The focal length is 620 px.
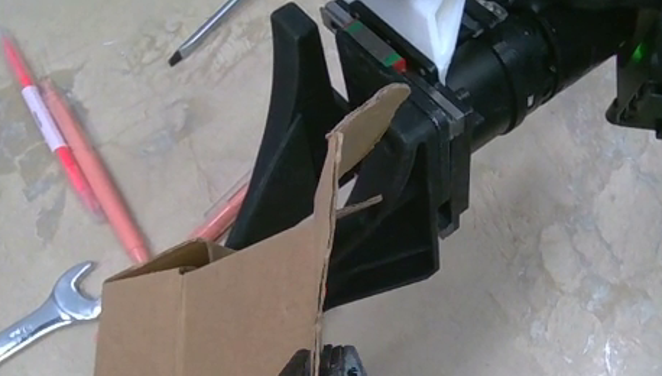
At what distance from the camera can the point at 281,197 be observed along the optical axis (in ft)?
0.920

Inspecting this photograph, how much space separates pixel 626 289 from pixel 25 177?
0.369 metres

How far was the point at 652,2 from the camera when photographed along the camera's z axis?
0.760ft

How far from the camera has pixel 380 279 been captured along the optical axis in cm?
27.2

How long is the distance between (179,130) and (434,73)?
224 millimetres

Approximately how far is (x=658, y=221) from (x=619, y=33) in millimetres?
174

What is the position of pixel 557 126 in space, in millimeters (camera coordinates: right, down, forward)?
(151, -40, 412)

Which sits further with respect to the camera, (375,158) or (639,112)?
(639,112)

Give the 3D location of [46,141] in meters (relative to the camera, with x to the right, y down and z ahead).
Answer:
(-0.170, -0.027, 0.384)

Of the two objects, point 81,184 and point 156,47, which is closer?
point 81,184

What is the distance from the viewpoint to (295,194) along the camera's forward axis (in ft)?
0.929

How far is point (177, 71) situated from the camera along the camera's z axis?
417 millimetres

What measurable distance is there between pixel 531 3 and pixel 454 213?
88mm

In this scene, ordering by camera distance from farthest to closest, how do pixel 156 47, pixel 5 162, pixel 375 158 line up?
pixel 156 47 > pixel 5 162 > pixel 375 158

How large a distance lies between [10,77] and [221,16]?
0.139m

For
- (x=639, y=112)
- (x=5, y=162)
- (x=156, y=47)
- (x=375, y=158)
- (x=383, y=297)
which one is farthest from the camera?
(x=156, y=47)

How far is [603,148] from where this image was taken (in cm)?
40.7

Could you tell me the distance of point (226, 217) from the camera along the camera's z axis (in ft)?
1.200

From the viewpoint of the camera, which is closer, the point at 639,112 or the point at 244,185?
the point at 639,112

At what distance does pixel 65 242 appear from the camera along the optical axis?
14.32 inches

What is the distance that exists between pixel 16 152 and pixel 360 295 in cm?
24.2

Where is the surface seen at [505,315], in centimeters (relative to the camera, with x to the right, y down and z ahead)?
(10.3, 7.5, 35.6)

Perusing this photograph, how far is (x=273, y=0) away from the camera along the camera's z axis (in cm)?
44.5
